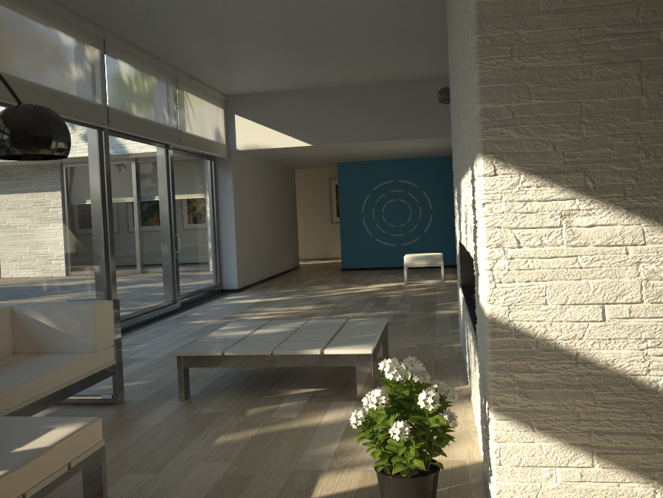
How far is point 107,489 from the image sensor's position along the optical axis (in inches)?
104

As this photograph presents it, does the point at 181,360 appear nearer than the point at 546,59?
No

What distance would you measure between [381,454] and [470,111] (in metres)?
1.41

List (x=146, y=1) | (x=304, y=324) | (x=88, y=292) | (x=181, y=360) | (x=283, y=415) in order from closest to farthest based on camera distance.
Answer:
(x=283, y=415) → (x=181, y=360) → (x=304, y=324) → (x=146, y=1) → (x=88, y=292)

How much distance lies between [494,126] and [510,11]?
1.30 feet

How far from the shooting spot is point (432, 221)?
44.0 ft

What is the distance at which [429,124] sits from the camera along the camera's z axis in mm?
9943

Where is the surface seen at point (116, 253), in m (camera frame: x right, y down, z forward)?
(-2.25, 0.04, 7.05)

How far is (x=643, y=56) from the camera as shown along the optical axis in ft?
7.37

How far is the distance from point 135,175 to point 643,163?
20.4 feet

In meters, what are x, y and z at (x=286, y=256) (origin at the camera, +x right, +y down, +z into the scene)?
(-0.93, 0.15, 13.95)

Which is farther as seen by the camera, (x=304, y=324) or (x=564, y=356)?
(x=304, y=324)

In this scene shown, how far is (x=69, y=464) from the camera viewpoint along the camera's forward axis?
94.0 inches

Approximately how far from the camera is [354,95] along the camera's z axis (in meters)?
10.1

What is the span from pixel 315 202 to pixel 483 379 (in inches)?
595

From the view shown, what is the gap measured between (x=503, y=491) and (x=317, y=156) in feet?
32.7

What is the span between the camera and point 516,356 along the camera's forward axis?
236 centimetres

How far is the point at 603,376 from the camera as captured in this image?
233 cm

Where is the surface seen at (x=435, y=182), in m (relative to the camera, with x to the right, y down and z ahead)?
(2.05, -1.30, 13.36)

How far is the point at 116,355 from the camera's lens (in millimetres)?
4182

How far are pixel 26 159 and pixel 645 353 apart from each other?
7.77ft

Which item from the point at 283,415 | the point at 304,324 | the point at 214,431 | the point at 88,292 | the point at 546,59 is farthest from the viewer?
the point at 88,292

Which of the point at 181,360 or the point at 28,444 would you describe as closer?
the point at 28,444
